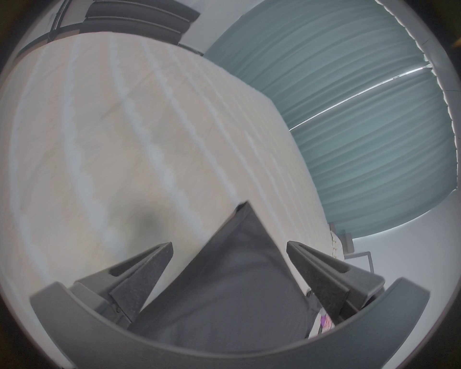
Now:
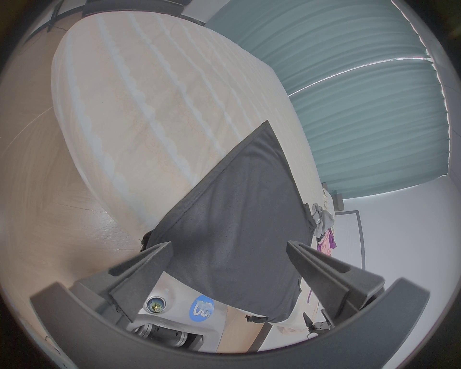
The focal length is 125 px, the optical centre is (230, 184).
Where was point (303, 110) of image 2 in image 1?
[307, 145]
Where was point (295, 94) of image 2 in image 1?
[298, 127]
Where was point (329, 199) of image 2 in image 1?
[338, 245]
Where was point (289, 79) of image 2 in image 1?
[291, 110]
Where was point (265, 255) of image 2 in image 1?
out of view
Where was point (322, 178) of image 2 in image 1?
[330, 219]
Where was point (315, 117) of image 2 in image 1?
[321, 152]
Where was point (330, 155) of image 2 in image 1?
[339, 193]
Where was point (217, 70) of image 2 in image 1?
[135, 108]
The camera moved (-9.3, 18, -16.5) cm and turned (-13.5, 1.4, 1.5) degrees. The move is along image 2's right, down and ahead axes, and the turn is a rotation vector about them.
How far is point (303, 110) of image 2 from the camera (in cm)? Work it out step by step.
In image 1: (307, 145)
Lens distortion: too large to triangulate
Depth ≈ 122.9 cm
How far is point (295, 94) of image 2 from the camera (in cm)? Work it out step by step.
In image 1: (298, 127)
Lens distortion: too large to triangulate
Depth ≈ 116.0 cm
